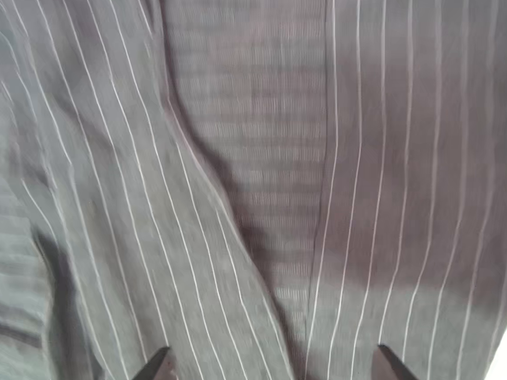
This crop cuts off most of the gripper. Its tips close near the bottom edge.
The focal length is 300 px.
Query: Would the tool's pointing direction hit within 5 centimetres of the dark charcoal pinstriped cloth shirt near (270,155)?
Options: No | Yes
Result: Yes
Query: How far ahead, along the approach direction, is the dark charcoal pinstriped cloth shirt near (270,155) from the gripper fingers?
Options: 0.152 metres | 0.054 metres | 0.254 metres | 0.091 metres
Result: 0.091 metres
